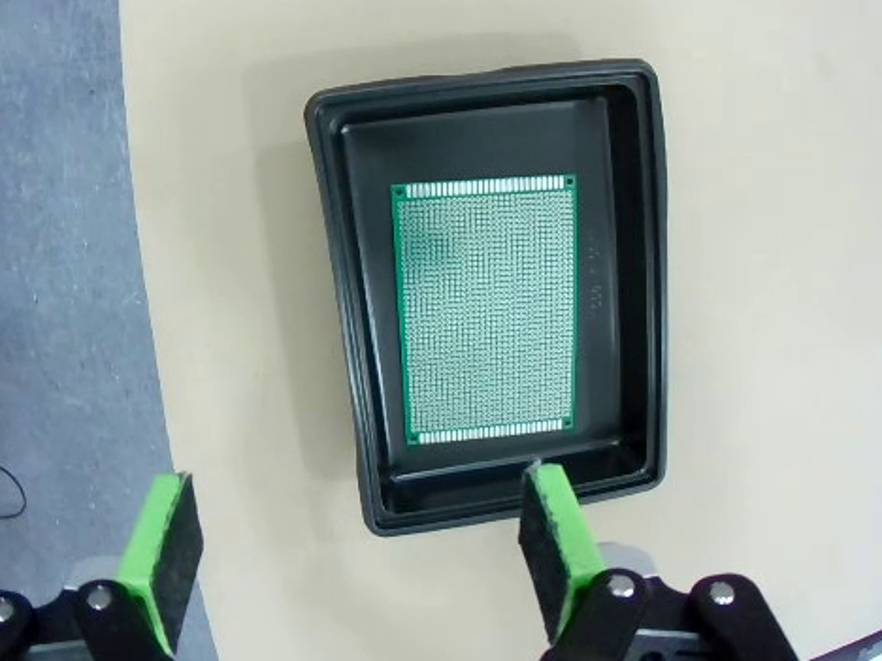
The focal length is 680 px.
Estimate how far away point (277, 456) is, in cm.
31.0
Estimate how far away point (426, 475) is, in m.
0.31
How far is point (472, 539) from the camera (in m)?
0.33
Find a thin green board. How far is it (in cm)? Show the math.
Location: (483, 245)
Edges: (400, 314), (575, 304)
Size in the image = √((575 - 400)² + (314 - 304)²) = 175 px
Real size ≈ 7.8 cm
Depth = focal length · real size / size in the image = 680 · 7.8 / 175 = 30.3 cm
